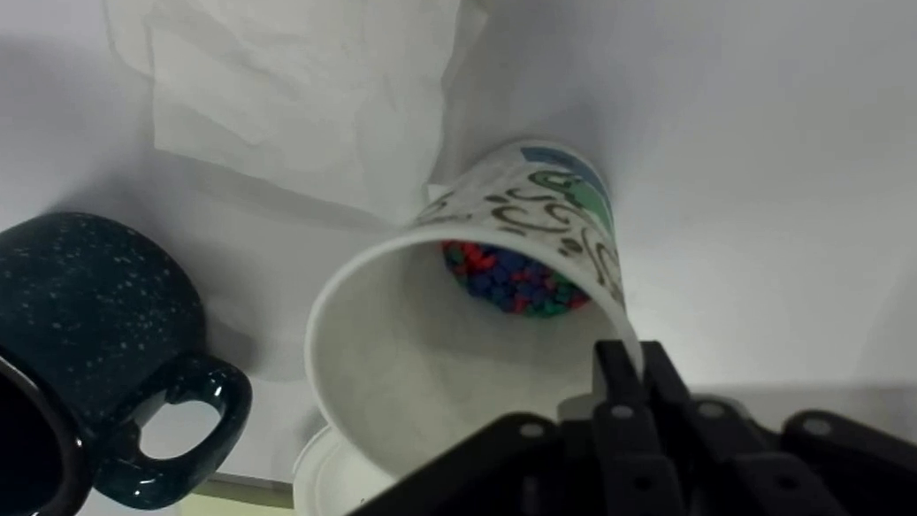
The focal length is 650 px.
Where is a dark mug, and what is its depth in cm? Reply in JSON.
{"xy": [77, 319], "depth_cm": 24.4}
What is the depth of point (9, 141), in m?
0.264
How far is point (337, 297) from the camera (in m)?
0.160
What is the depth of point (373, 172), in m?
0.244
